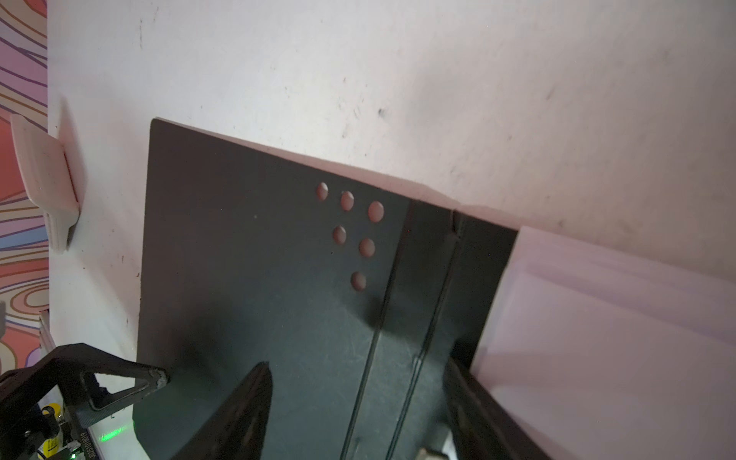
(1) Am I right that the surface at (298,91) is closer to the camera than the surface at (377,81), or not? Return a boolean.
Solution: false
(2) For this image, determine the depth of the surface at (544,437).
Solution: Looks like 8.4 cm.
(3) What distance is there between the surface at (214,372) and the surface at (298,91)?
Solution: Close to 18.6 cm.
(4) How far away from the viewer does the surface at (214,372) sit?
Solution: About 18.6 cm.
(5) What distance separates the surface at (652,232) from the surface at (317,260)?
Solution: Just about 11.6 cm.
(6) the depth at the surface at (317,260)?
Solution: Depth: 12.9 cm.
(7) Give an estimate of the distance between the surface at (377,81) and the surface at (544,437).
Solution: 13.5 cm or so.
